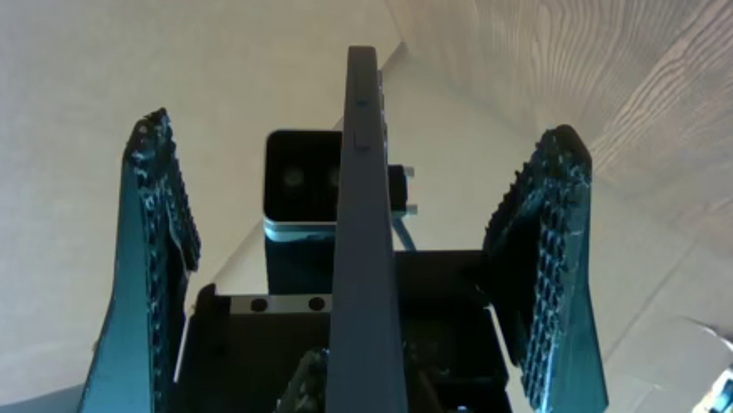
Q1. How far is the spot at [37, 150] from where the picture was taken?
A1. Looks like 19.5 in.

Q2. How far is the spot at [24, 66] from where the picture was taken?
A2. Looks like 16.9 in.

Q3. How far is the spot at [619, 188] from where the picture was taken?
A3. Looks like 34.3 in.

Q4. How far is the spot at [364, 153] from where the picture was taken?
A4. Looks like 4.3 in.

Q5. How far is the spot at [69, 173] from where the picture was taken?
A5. Looks like 21.5 in.

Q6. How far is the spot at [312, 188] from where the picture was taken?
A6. Looks like 8.5 in.

